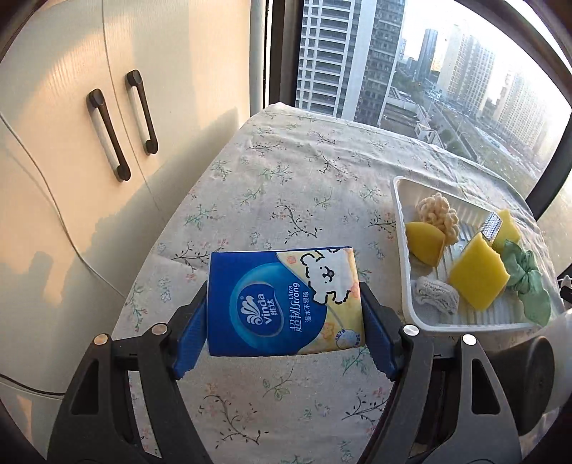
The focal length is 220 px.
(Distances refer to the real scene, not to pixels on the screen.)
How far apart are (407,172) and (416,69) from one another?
53.5 centimetres

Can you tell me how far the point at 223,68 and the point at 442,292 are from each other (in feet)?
1.69

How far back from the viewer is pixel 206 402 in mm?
120

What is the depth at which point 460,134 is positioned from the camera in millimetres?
573

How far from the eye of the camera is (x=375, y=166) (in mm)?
312

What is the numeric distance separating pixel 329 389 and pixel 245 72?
0.62 m

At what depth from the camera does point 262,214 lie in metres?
0.24

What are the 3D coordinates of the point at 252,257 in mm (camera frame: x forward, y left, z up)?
(103, 15, -14)

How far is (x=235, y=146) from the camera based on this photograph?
1.055ft

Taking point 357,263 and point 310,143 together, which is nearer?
point 357,263

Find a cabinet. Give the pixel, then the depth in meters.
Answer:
[107,143], 0.187 meters

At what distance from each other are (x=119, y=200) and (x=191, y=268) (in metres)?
0.16

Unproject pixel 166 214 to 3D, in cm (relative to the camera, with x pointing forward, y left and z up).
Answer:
(35.3, 20.9, 2.4)

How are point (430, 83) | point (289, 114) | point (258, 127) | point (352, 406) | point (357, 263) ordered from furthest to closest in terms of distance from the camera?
point (430, 83), point (289, 114), point (258, 127), point (357, 263), point (352, 406)

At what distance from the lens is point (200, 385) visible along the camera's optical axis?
0.13 meters

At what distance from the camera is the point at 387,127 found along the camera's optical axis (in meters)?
0.70

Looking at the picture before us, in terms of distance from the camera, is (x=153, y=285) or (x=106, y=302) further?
(x=106, y=302)

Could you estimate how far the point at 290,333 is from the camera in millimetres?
87

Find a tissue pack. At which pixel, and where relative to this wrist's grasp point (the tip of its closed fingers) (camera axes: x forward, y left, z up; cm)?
[282, 296], offset (-3.7, 0.1, 0.5)
